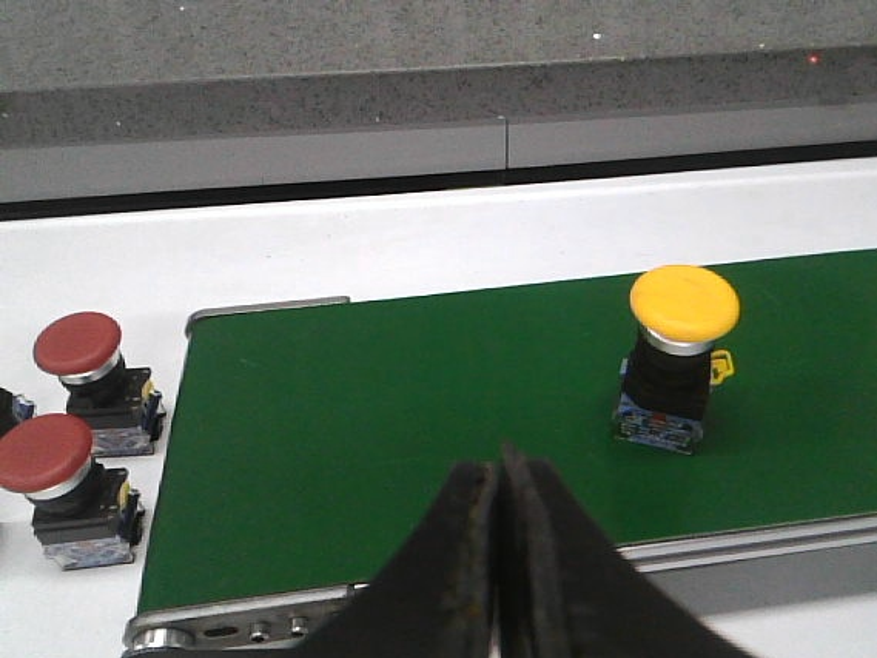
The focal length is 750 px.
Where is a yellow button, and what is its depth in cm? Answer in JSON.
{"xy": [683, 301], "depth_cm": 27.7}
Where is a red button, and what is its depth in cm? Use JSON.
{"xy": [47, 447], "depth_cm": 31.0}
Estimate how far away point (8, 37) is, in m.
0.519
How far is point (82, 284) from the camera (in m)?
0.487
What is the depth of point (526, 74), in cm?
49.8
